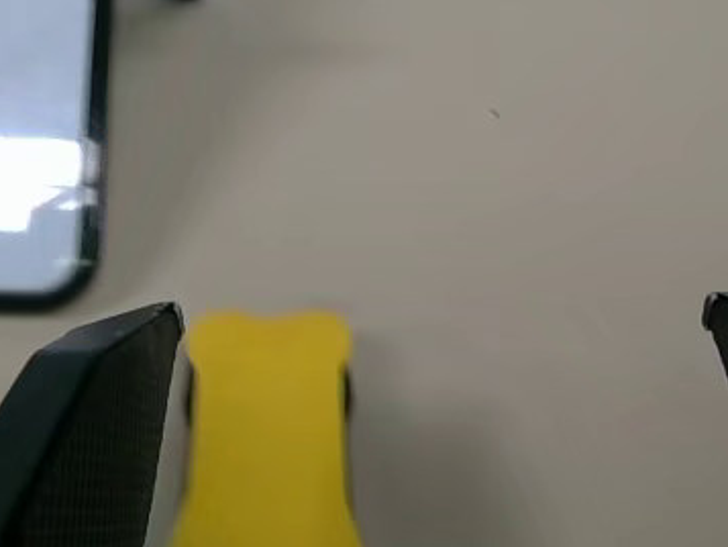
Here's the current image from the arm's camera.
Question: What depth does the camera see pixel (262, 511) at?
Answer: 0.16 metres

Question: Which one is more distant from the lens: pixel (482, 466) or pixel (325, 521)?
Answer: pixel (482, 466)

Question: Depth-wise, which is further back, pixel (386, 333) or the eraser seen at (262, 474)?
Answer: pixel (386, 333)

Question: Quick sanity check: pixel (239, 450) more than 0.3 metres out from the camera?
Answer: no

